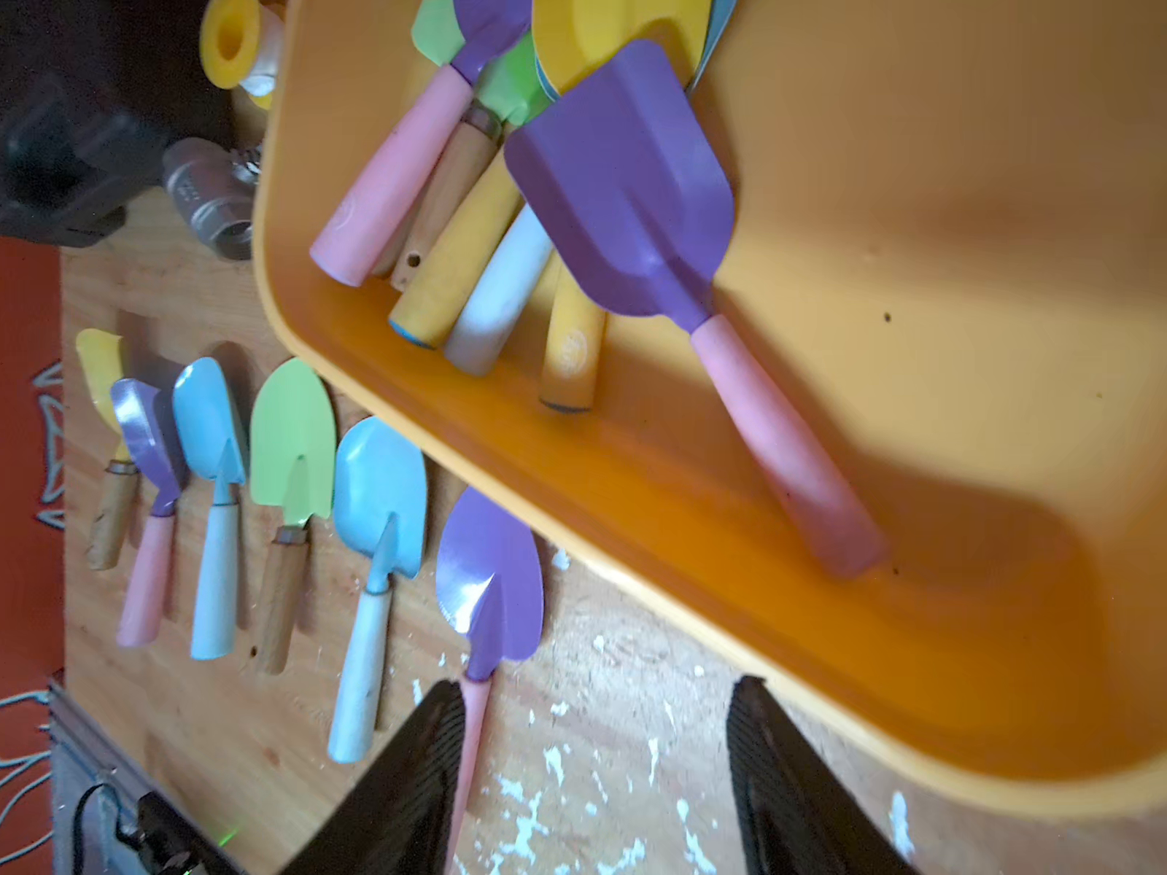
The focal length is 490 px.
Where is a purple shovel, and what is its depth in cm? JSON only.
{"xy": [142, 411], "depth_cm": 37.2}
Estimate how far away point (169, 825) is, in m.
0.442
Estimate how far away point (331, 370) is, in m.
0.212
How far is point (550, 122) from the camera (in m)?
0.190
